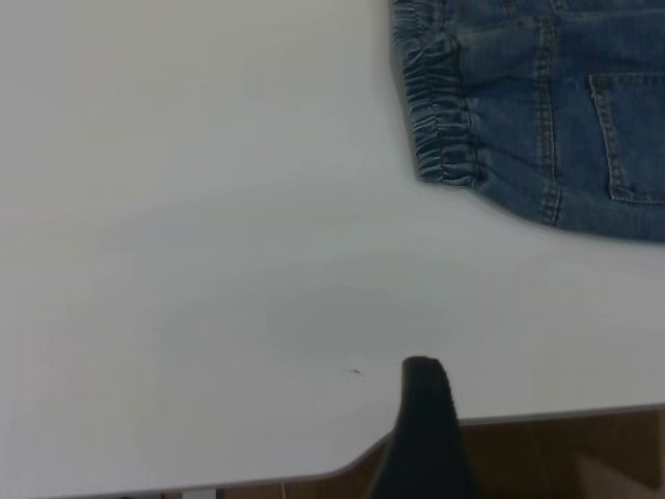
Q: What is the depth value of the point at (x=425, y=24) (cm)? No need to be exact. Number only.
A: 47
Q: For this image, determine the depth of the point at (x=40, y=335). Measure in cm. No need to be exact. Number only.
A: 40
Q: How far is the point at (x=245, y=237) away from the point at (x=105, y=282) (cm)? No need to be exact. Number only.
A: 9
Q: What is the distance between the camera and the point at (x=245, y=237) (cm)? No need to be exact. Number only.
A: 43
Q: Check whether the distance from the camera to the point at (x=132, y=311) exceeds 20 centimeters. Yes or no?
A: yes
Q: In this photo, does the point at (x=105, y=282) lie less than 84 centimeters from the point the shot was taken from? Yes or no?
A: yes
